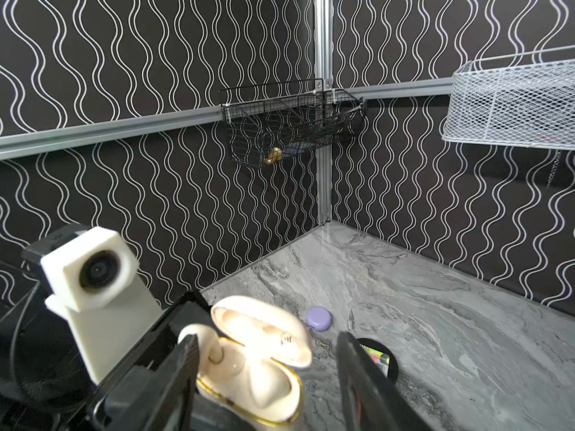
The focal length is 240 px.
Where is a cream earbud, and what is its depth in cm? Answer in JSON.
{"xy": [208, 338], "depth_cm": 10.3}
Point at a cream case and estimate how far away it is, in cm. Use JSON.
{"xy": [247, 379], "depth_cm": 10.0}
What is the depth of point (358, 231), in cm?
78.8
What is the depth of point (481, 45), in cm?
47.3
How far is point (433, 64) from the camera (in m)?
0.540
